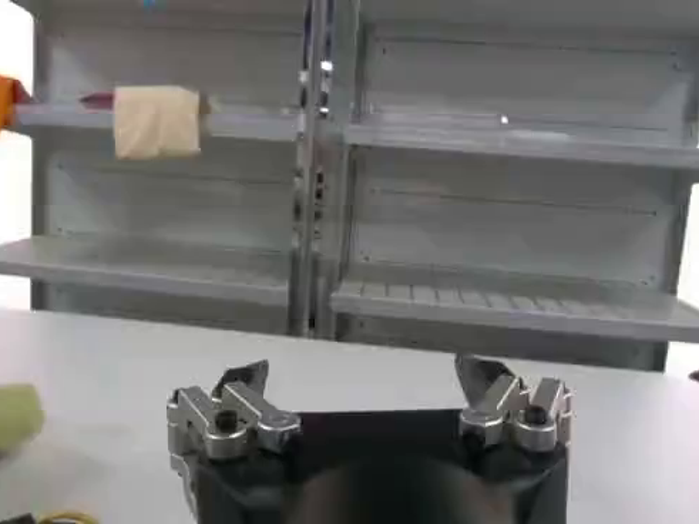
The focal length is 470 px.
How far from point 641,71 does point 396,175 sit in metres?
0.718

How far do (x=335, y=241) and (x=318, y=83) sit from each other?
1.093 ft

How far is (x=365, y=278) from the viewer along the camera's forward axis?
122.0cm

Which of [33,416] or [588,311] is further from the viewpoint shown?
[588,311]

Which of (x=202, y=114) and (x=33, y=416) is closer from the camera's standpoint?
(x=33, y=416)

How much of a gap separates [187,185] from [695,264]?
1490 millimetres

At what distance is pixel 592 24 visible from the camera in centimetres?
121.2

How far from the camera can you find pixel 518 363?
22.56 inches

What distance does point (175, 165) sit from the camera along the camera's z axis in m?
1.434

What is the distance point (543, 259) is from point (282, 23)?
1.014 m

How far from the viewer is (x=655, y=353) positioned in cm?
133.3

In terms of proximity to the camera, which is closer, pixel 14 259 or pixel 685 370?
pixel 14 259

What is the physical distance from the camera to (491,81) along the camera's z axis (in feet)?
4.341

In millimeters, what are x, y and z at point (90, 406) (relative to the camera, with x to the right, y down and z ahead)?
(-222, 124, 401)

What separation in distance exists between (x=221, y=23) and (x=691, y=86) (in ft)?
4.341

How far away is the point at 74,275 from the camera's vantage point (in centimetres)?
111.3

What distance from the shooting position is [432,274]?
1.325 meters

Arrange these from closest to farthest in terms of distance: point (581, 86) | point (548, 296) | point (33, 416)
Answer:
point (33, 416), point (548, 296), point (581, 86)

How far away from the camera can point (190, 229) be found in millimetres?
1464

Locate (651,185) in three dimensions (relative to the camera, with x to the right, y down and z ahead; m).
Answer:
(0.837, -0.211, 1.293)

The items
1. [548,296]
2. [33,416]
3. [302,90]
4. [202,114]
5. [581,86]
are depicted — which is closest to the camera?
[33,416]

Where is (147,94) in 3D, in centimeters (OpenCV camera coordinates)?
(-44.5, -36.7, 104.3)

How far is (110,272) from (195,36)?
75.4cm
